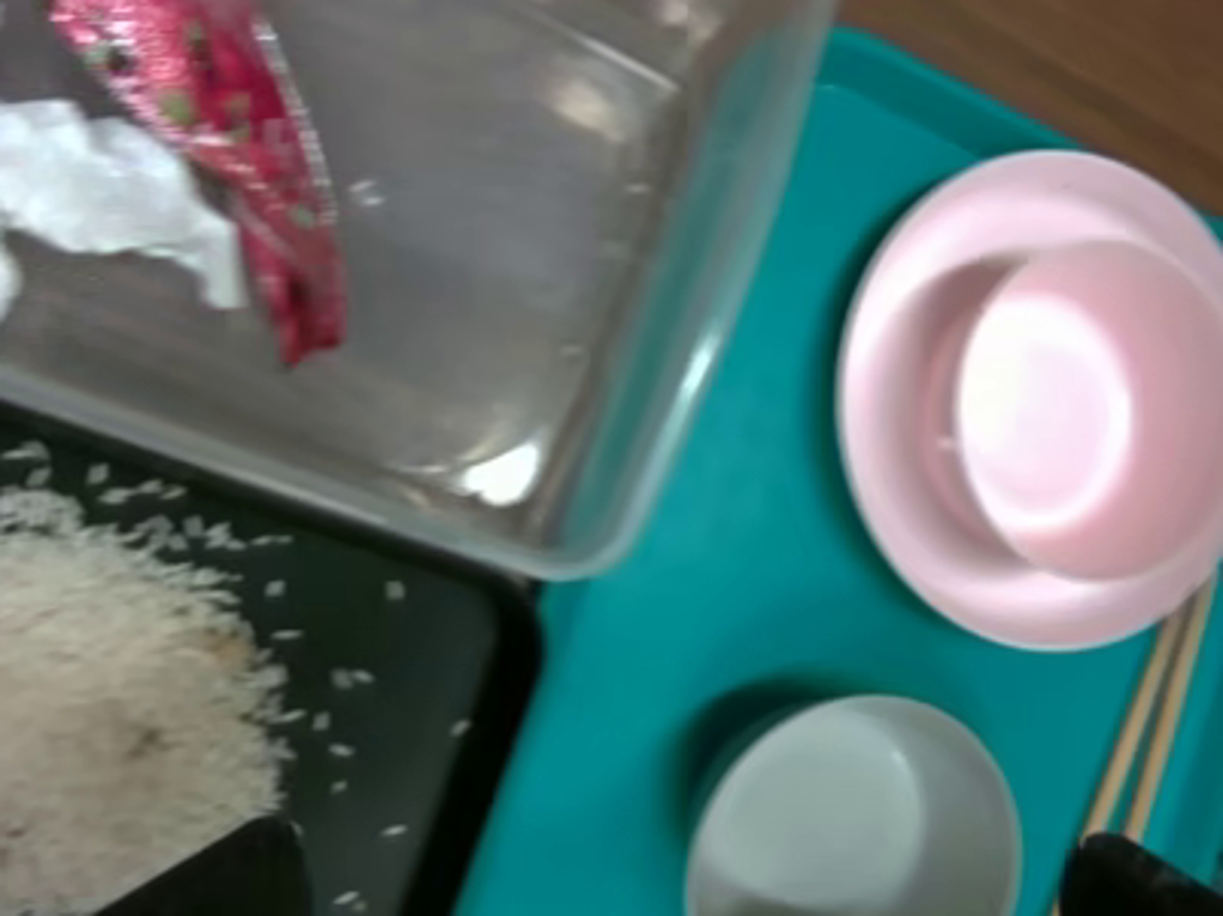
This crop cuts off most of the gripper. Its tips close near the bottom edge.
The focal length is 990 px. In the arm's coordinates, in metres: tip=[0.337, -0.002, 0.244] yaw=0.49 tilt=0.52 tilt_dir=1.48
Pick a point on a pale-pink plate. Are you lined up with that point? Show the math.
Pale-pink plate: at (1041, 202)
Going straight down, the gripper lands at: (463, 601)
Error right in the image ≈ 0.210 m
Error up in the image ≈ 0.147 m
Image right, in the arm's axes = (cos(yaw), sin(yaw)) = (cos(0.49), sin(0.49)) = (0.882, 0.471)
Image up, in the arm's axes = (-sin(yaw), cos(yaw)) = (-0.471, 0.882)
Move = error right × image right + error up × image up = 0.210 × (0.882, 0.471) + 0.147 × (-0.471, 0.882) = (0.116, 0.229) m
Target = tip + move = (0.337, -0.002) + (0.116, 0.229) = (0.453, 0.227) m
Length of the move = √(0.116² + 0.229²) = 0.257 m
Lined up (within 0.02 m)? 0.257 ≥ 0.02, so no
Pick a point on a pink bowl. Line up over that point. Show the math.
Pink bowl: at (1102, 403)
Going straight down, the gripper lands at: (463, 601)
Error right in the image ≈ 0.245 m
Error up in the image ≈ 0.075 m
Image right, in the arm's axes = (cos(yaw), sin(yaw)) = (cos(0.49), sin(0.49)) = (0.882, 0.471)
Image up, in the arm's axes = (-sin(yaw), cos(yaw)) = (-0.471, 0.882)
Move = error right × image right + error up × image up = 0.245 × (0.882, 0.471) + 0.075 × (-0.471, 0.882) = (0.181, 0.182) m
Target = tip + move = (0.337, -0.002) + (0.181, 0.182) = (0.518, 0.180) m
Length of the move = √(0.181² + 0.182²) = 0.257 m
Lined up before the move (within 0.02 m)? 0.257 ≥ 0.02, so no
